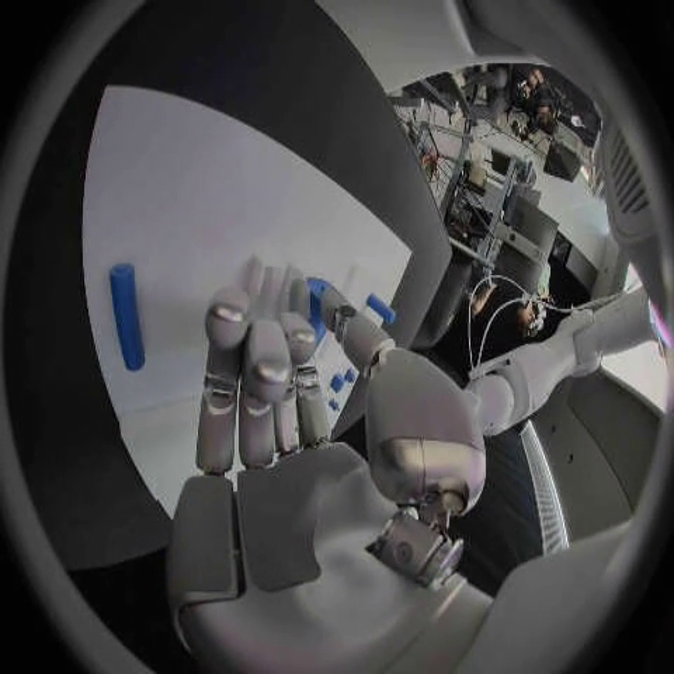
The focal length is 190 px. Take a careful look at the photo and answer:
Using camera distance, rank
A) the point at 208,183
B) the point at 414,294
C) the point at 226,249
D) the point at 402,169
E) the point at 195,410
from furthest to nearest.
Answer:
the point at 414,294 → the point at 402,169 → the point at 195,410 → the point at 226,249 → the point at 208,183

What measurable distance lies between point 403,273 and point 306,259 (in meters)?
0.22

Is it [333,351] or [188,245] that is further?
[333,351]

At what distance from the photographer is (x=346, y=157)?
130mm

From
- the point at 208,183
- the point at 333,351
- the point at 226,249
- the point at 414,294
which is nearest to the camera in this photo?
the point at 208,183

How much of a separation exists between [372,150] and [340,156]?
0.04 meters

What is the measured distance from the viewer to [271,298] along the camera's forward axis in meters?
0.14

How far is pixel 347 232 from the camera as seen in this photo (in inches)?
6.61

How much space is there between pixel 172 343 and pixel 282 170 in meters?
0.12

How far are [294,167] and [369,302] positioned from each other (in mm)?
169

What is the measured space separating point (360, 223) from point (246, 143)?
122 millimetres

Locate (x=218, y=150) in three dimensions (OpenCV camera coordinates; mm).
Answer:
(-60, -79, 71)

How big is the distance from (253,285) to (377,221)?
0.14m

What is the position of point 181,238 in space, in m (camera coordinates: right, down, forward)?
(-0.083, -0.043, 0.080)

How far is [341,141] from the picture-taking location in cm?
11.9

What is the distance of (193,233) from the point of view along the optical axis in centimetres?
8.3

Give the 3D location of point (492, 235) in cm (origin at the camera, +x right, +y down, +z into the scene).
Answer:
(99.2, -49.8, 85.5)

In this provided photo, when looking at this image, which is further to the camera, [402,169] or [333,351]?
[333,351]

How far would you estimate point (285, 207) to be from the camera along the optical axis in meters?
0.12

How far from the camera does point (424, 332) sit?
141.0 cm

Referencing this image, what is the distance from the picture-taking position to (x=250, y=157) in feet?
0.28

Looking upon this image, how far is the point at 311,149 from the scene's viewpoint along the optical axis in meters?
0.11

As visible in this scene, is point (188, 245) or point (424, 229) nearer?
point (188, 245)
